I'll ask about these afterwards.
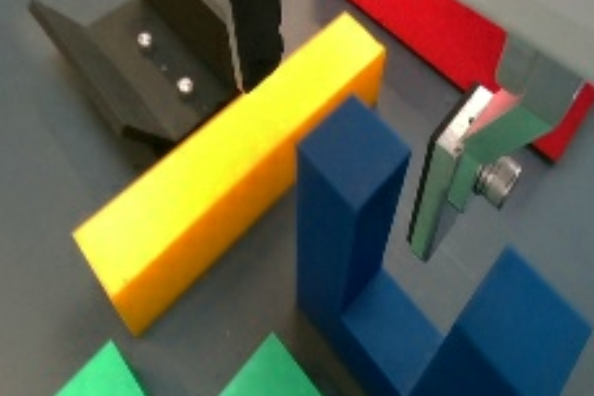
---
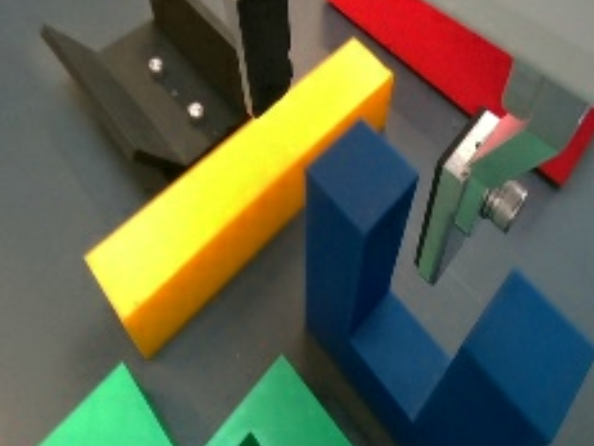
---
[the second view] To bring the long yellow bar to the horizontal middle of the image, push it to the right.
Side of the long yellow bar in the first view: left.
